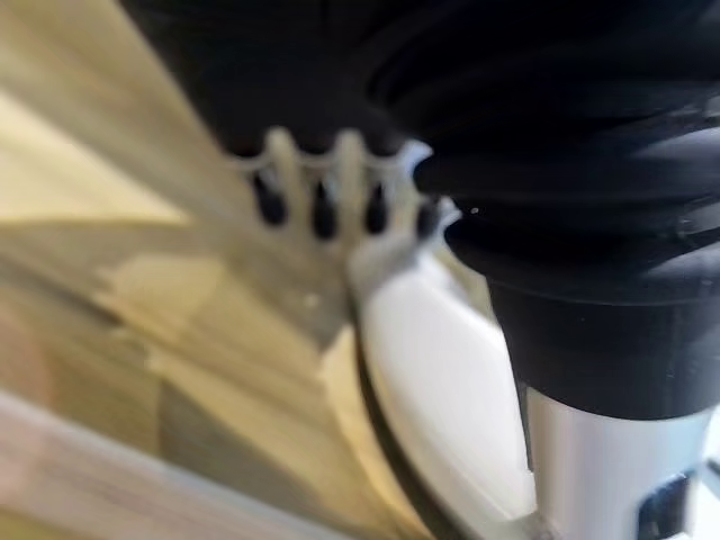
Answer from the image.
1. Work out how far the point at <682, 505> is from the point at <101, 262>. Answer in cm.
22.9
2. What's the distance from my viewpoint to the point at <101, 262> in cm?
16.3
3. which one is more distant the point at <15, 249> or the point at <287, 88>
point at <15, 249>
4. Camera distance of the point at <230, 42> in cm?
7.1
